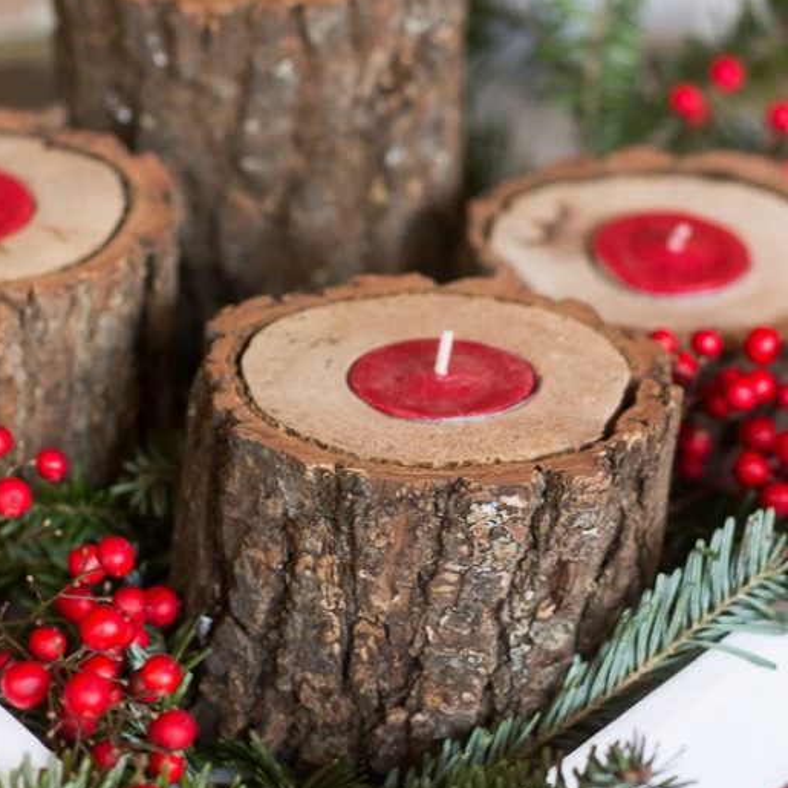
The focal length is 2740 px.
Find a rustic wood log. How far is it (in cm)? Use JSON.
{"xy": [276, 65], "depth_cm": 64.7}
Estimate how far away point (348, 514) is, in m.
0.520
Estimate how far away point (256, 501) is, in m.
0.530
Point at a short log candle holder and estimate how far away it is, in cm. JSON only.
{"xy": [415, 510], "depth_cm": 51.8}
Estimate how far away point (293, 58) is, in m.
0.647
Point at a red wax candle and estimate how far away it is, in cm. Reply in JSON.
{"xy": [439, 386], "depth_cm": 54.4}
